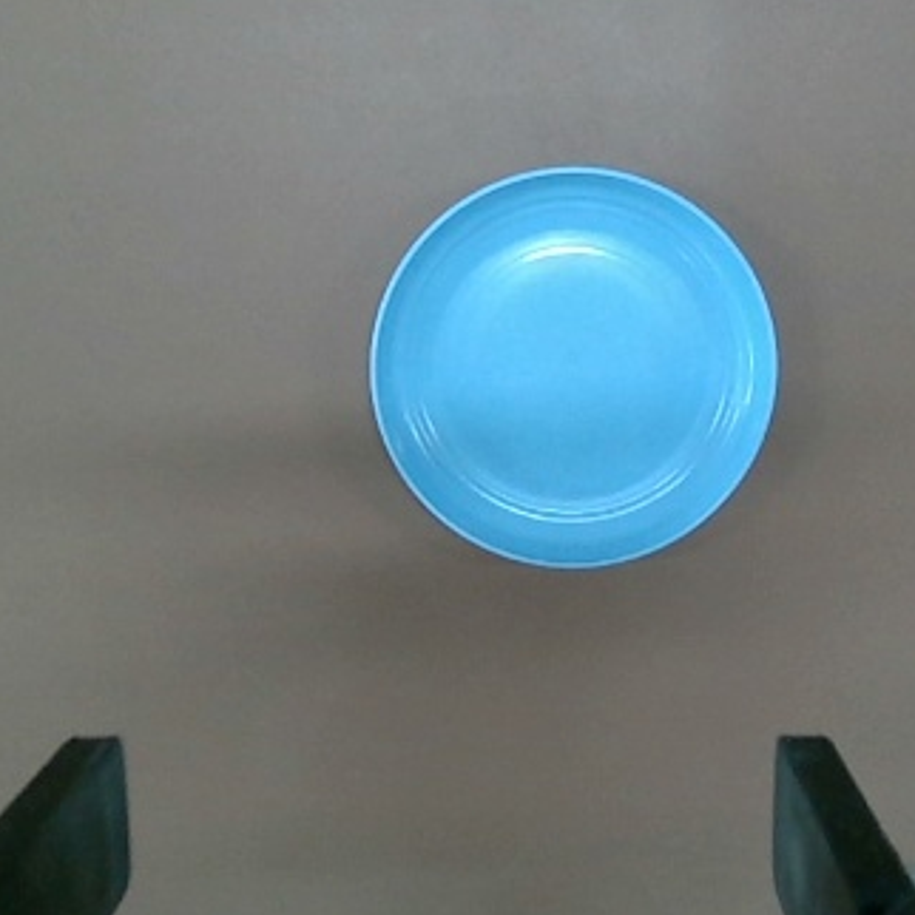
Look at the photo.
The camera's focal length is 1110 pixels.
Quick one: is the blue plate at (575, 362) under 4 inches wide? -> Nope
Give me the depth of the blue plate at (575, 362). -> About 553 millimetres
